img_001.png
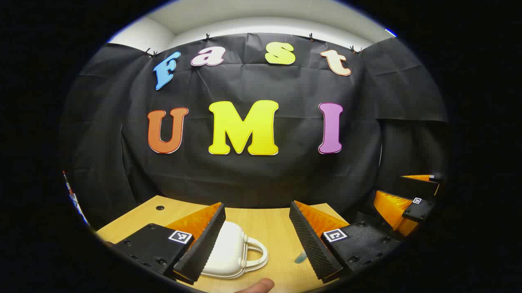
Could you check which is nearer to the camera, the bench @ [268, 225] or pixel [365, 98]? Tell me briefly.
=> Should be the bench @ [268, 225].
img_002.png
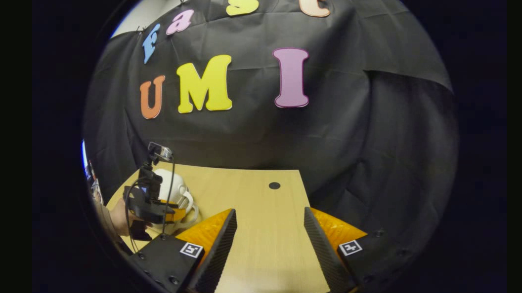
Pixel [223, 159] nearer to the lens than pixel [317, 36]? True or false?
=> false
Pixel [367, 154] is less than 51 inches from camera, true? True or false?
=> true
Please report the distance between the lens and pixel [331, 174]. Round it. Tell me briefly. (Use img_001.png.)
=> I'd say 26 inches.
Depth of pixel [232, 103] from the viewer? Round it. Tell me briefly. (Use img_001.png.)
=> I'd estimate 24 inches.
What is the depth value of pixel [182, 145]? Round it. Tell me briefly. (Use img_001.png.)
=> Somewhere near 25 inches.
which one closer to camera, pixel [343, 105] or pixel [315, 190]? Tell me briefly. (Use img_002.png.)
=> Pixel [343, 105] sits closer.
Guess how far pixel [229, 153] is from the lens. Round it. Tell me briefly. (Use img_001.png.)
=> 25 inches from the camera.
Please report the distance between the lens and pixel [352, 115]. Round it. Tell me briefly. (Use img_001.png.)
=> Pixel [352, 115] sits about 24 inches away.
